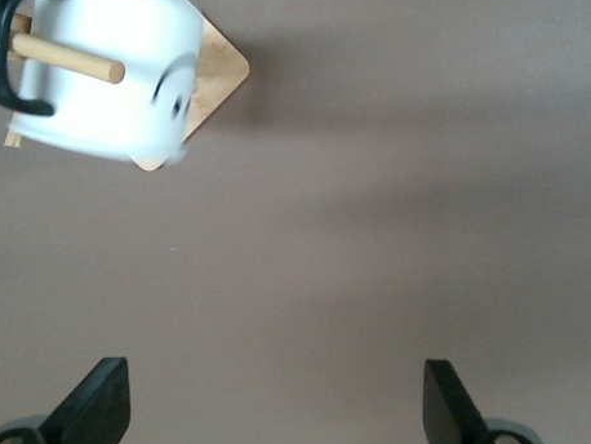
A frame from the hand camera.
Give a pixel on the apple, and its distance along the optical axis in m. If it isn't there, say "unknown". unknown
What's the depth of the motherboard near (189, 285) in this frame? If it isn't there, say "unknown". unknown
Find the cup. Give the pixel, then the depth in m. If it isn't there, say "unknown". (105, 63), 0.203 m
